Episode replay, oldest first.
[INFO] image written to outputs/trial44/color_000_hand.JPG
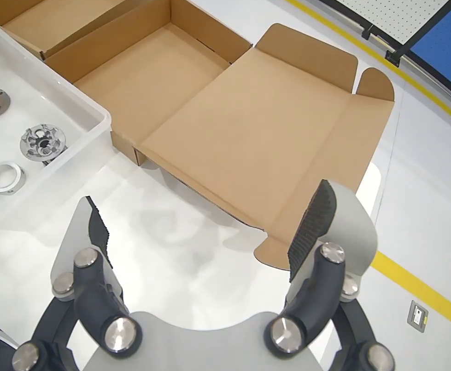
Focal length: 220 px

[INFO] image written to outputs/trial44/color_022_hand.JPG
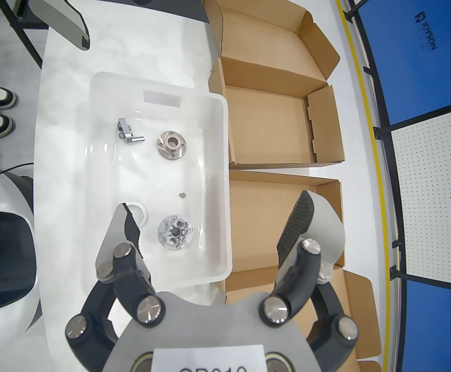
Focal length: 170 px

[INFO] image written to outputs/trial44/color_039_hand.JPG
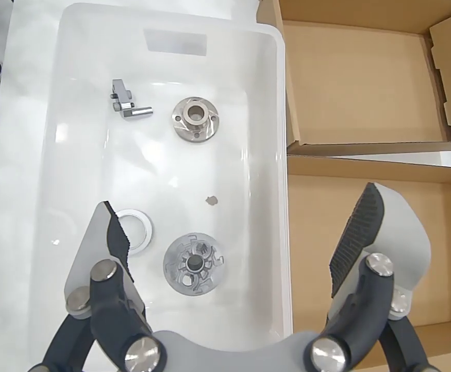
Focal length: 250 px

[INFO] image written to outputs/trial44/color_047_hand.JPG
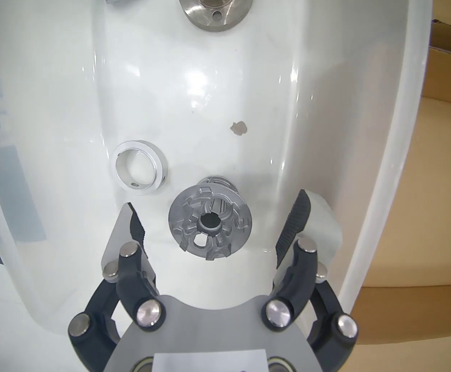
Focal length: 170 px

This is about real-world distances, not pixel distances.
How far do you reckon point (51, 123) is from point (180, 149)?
13.0 centimetres.
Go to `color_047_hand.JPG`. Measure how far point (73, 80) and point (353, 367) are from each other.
37.2 centimetres.
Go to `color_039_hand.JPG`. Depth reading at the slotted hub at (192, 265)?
23.9 centimetres.
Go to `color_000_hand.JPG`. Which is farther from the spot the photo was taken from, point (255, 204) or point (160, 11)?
Point (160, 11).
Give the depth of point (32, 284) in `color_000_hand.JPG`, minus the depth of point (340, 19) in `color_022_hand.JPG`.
-120.0 centimetres.
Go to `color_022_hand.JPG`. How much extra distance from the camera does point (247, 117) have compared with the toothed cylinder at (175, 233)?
13.3 centimetres.
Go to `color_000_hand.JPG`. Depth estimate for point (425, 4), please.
124.4 centimetres.
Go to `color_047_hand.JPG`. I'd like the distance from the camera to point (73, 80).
14.5 centimetres.
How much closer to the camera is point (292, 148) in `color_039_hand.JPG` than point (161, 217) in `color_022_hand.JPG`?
6.2 centimetres.
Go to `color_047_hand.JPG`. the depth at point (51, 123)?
15.5 centimetres.
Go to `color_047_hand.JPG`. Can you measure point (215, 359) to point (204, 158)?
13.9 centimetres.
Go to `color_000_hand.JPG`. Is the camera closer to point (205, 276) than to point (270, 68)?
Yes.
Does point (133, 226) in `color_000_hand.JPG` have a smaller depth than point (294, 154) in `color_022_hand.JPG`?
Yes.
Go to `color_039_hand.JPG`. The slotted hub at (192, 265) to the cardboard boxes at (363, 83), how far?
34.6 centimetres.
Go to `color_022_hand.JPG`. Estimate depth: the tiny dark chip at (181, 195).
33.7 centimetres.
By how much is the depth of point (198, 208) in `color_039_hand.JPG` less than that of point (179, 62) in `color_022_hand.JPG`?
7.2 centimetres.
